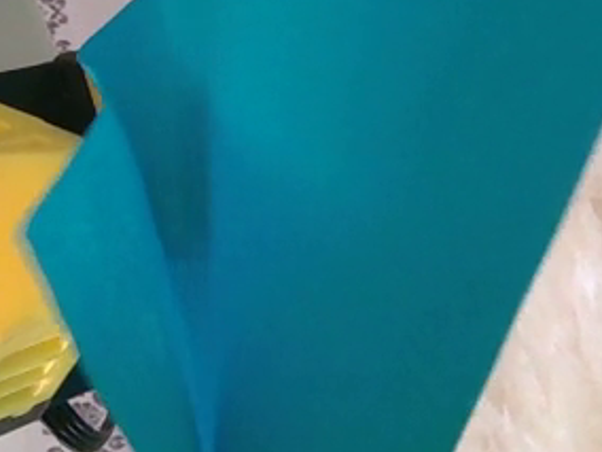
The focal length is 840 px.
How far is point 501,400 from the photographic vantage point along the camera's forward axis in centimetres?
33.3

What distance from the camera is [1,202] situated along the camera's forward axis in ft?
0.336

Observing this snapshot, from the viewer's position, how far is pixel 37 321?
104 mm

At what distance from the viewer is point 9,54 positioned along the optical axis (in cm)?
17.6

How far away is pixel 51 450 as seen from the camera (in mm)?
727

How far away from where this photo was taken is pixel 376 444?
0.067m

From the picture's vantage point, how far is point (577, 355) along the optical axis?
0.882 ft

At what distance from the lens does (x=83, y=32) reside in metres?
0.683

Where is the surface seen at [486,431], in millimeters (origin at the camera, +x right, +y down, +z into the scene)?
(77, 85, 353)

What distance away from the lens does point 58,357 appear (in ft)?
0.410
